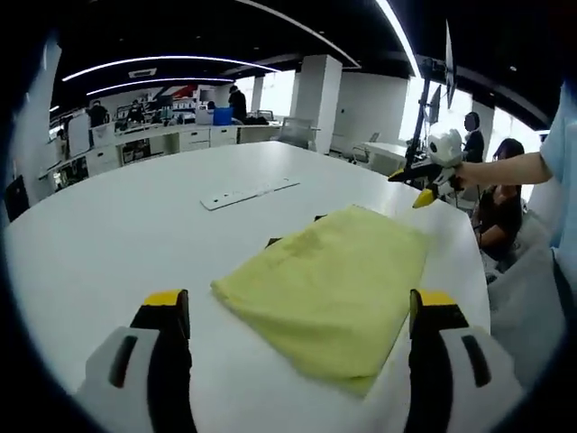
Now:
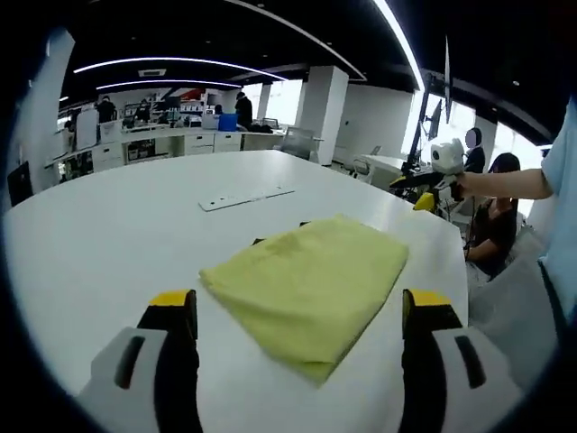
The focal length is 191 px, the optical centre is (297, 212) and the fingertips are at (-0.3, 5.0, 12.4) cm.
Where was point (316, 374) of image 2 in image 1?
[360, 390]
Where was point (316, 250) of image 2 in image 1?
[337, 247]
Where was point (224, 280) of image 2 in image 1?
[241, 294]
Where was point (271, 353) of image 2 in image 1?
[307, 372]
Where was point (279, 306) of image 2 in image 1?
[307, 317]
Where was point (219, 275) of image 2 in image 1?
[235, 287]
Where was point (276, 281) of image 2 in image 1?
[300, 288]
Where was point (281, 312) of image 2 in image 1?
[311, 324]
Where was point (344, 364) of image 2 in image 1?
[382, 375]
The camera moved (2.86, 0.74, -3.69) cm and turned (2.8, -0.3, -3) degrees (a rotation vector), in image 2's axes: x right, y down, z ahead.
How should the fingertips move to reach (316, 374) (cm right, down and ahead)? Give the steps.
Same point in image 1: (360, 390)
Lens distortion: too large to triangulate
Depth ≈ 14.3 cm
Right of the camera ≈ 2.0 cm
Down from the camera ≈ 16.9 cm
Offset = (right, down, depth) − fingertips = (2.0, 16.9, 14.3) − (-0.3, 5.0, 12.4) = (2.3, 11.9, 1.9) cm
Is that point where the fingertips would close? no
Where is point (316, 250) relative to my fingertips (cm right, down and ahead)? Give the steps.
Same point in image 1: (337, 247)
Lens distortion: small
With the camera's turn undone = (337, 247) rotated by (-2.8, 0.3, 3) degrees = (336, 259)
Shift in x = 336 − 316 = 20 px
Pixels from centre = 336 − 297 = 39 px
Depth = (focal length × move right − pixels from centre × move ahead) / shift = (191 × 2.86 − 39 × (-3.69)) / 20 = (546.26 − (-143.91)) / 20 = 690.17 / 20 = 34.5 cm
Right of the camera ≈ 3.6 cm
Down from the camera ≈ 7.1 cm
Offset = (right, down, depth) − fingertips = (3.6, 7.1, 34.5) − (-0.3, 5.0, 12.4) = (3.9, 2.1, 22.1) cm
Is that point where the fingertips would close? no
